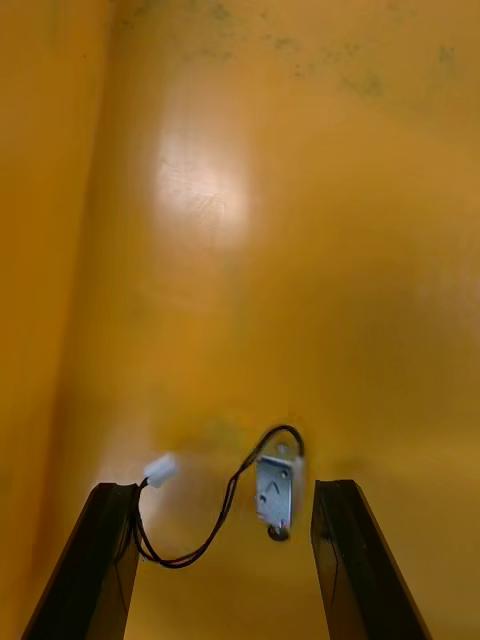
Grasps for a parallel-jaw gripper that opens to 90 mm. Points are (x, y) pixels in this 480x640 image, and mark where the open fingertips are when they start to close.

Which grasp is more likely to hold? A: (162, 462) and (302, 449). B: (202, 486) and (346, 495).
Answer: B

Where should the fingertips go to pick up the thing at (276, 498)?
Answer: [[217, 488], [330, 493]]

